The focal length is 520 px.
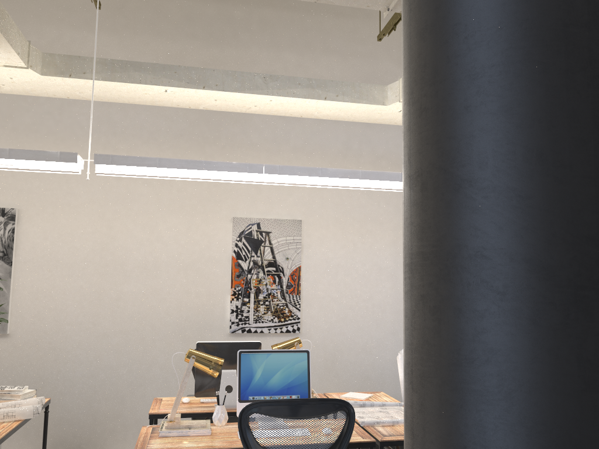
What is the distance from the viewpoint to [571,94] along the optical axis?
103 centimetres

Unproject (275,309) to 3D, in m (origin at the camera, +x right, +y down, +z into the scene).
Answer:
(-0.24, 0.80, 5.35)

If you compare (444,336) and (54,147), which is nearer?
(444,336)

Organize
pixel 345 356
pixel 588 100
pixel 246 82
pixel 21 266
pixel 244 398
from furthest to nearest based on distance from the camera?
1. pixel 345 356
2. pixel 21 266
3. pixel 246 82
4. pixel 244 398
5. pixel 588 100

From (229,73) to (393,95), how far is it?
4.31ft

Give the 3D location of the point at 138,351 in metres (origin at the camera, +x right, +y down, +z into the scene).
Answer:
(-1.58, 1.16, 5.09)

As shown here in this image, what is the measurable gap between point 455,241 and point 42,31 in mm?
5438

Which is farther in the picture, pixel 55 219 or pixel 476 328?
pixel 55 219

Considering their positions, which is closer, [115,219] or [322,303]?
[115,219]

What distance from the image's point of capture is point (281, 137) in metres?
5.59

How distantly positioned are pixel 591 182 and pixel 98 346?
4883 mm

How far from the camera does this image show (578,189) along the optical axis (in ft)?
3.30

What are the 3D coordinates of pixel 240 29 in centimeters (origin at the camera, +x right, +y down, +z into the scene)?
(-64, -220, 562)

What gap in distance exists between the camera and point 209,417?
3705 mm

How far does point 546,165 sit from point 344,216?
15.2ft

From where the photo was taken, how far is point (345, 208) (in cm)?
566

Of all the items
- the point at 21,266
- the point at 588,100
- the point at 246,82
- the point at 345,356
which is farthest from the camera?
the point at 345,356

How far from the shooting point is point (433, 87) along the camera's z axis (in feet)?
3.80

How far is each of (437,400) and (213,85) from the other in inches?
132

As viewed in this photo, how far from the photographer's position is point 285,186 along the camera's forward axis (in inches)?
219

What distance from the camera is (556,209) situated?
1004 millimetres

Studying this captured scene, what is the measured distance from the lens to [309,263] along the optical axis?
552cm

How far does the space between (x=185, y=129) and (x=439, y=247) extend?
467cm
